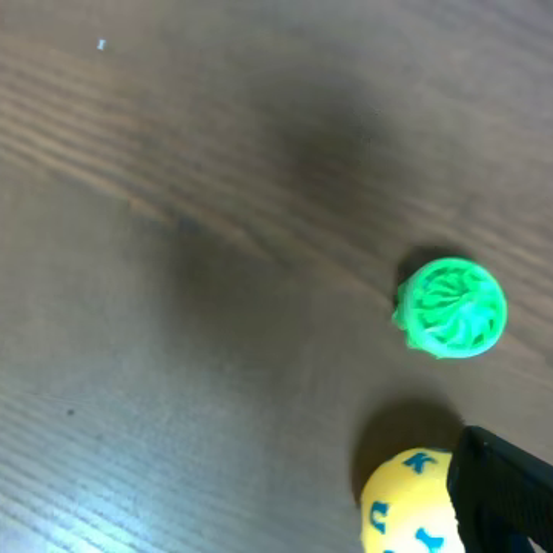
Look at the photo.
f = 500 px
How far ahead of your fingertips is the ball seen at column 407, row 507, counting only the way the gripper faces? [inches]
Approx. 2.8 inches.

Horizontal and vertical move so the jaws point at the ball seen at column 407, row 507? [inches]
Go 3.3 inches right and 4.1 inches down.

